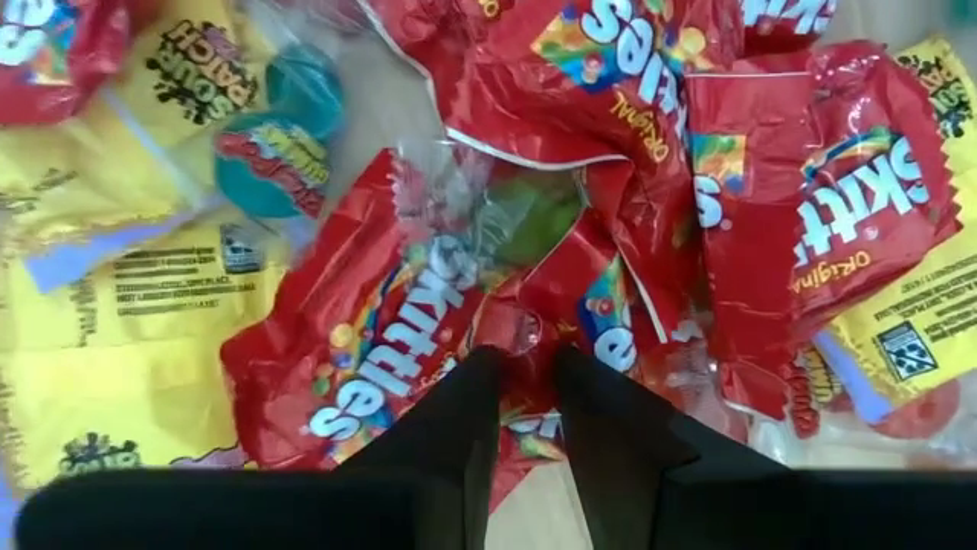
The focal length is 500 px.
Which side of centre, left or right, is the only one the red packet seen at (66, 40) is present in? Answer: left
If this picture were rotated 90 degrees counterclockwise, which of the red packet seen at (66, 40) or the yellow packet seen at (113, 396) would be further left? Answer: the red packet
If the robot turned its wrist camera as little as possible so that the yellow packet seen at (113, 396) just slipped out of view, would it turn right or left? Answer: right
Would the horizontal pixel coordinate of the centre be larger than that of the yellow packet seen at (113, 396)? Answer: yes
